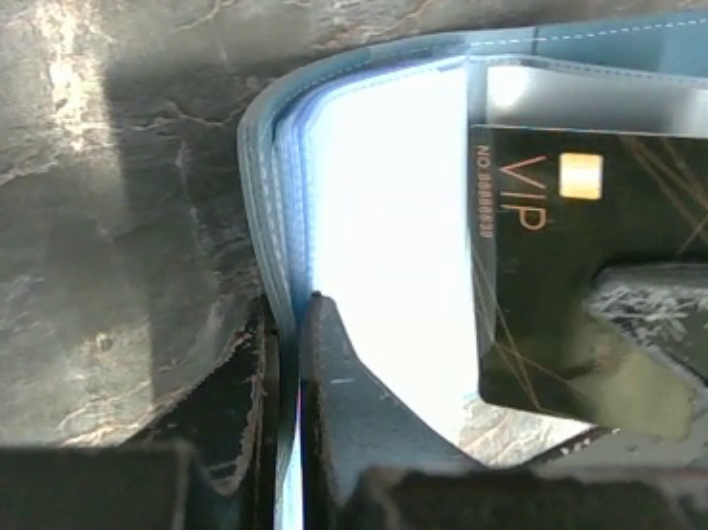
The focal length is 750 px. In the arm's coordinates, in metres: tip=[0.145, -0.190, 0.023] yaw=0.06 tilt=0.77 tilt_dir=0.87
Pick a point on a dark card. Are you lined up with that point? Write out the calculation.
Dark card: at (565, 201)
Where the gripper would land if it went straight down: (248, 290)
Offset right in the picture ~ 0.069 m
Offset up in the picture ~ 0.015 m
Picture right, in the arm's axes = (cos(yaw), sin(yaw)) = (cos(0.06), sin(0.06)) = (0.998, 0.060)
Picture up, in the arm's axes = (-sin(yaw), cos(yaw)) = (-0.060, 0.998)
Move = offset right * picture right + offset up * picture up = 0.069 * (0.998, 0.060) + 0.015 * (-0.060, 0.998) = (0.068, 0.019) m
New position = tip + move = (0.145, -0.190) + (0.068, 0.019) = (0.213, -0.171) m
Length of the move = sqrt(0.068**2 + 0.019**2) = 0.071 m
Lined up (within 0.02 m)? 0.071 >= 0.02, so no
